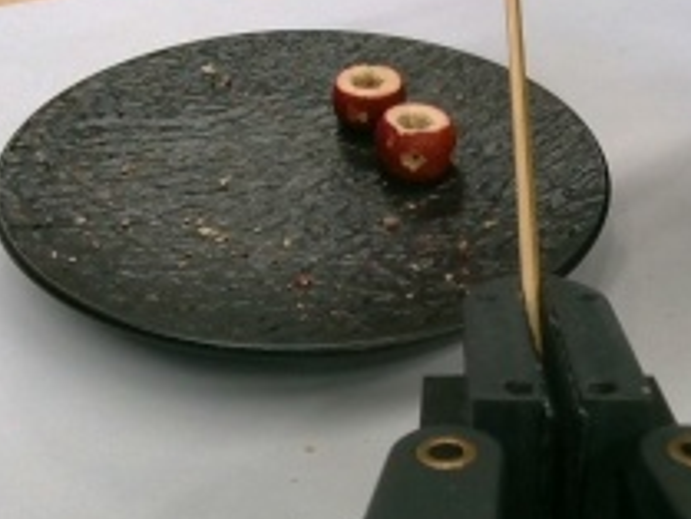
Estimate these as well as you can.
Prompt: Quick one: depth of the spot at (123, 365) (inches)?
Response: 8.5 inches

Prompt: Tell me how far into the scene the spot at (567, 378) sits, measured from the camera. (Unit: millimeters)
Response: 80 millimeters

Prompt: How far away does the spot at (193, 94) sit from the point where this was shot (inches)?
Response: 12.2 inches

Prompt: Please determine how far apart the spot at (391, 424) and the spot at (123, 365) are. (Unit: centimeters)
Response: 7.9 centimeters

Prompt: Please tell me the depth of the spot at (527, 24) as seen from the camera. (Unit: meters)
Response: 0.418 meters

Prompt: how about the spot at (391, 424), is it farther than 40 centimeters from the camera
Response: no

